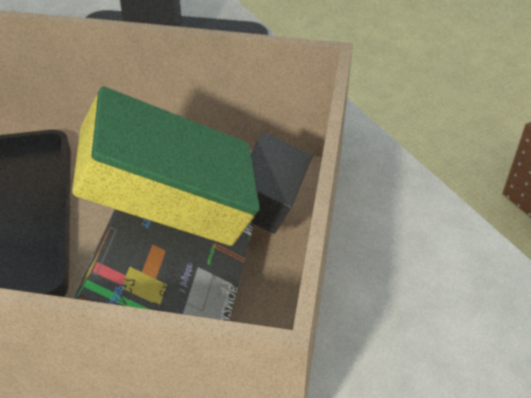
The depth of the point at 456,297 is fifty-three centimetres.
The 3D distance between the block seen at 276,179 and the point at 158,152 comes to ten centimetres.
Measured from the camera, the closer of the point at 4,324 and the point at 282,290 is the point at 4,324.
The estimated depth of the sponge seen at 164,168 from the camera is forty-two centimetres.
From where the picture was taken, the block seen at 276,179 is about fifty centimetres away.
